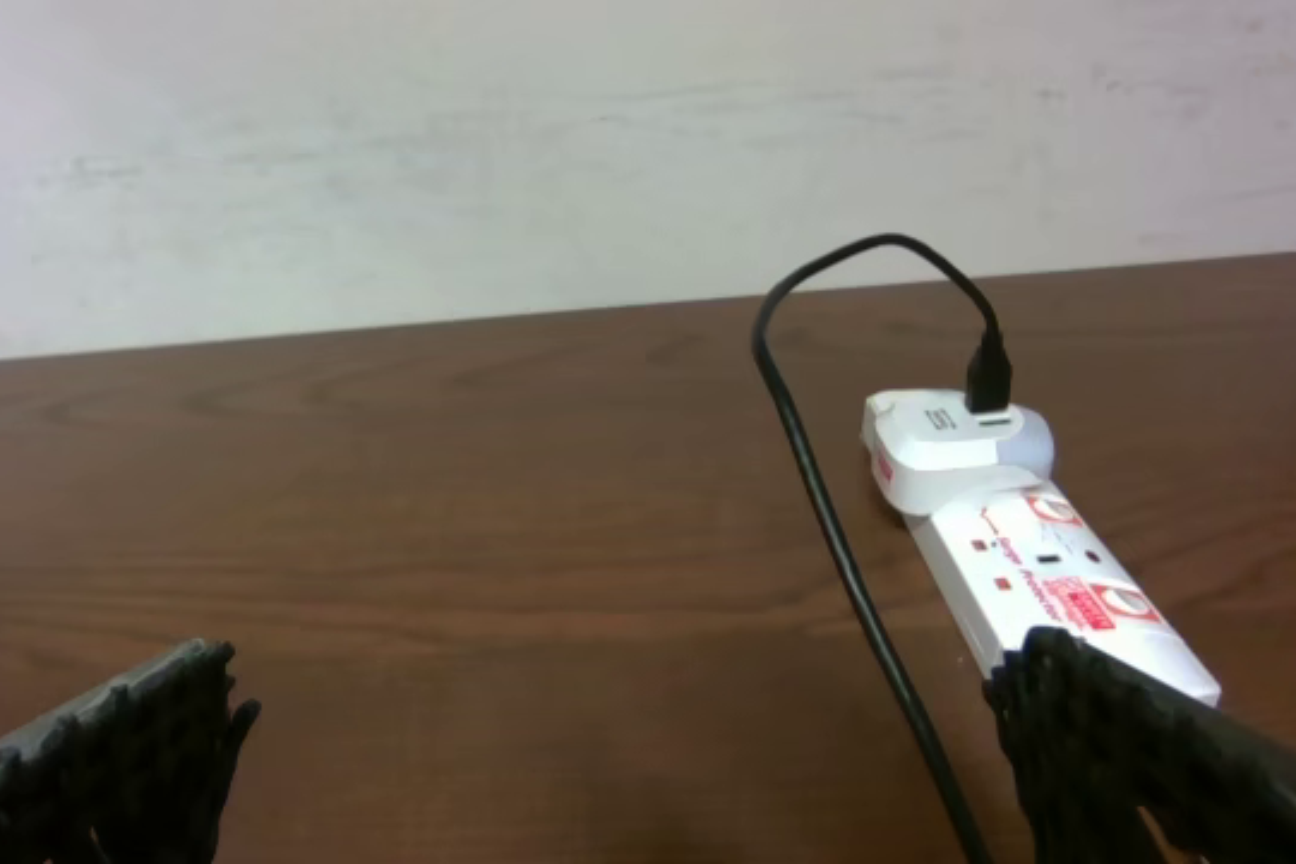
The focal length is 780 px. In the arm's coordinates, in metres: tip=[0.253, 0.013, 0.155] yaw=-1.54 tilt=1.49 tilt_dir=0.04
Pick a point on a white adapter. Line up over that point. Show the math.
White adapter: at (1026, 567)
Where the gripper would land: below the picture
Gap right in the picture: about 0.149 m
Gap up in the picture: about 0.172 m
Picture right, in the arm's axes = (cos(yaw), sin(yaw)) = (cos(-1.54), sin(-1.54)) = (0.031, -1.000)
Picture up, in the arm's axes = (-sin(yaw), cos(yaw)) = (1.000, 0.031)
Move = gap right * picture right + gap up * picture up = 0.149 * (0.031, -1.000) + 0.172 * (1.000, 0.031) = (0.177, -0.144) m
New position = tip + move = (0.253, 0.013) + (0.177, -0.144) = (0.430, -0.131) m
Length of the move = sqrt(0.177^2 + (-0.144)^2) = 0.228 m
Lined up before moving (within 0.02 m)? 0.228 >= 0.02, so no
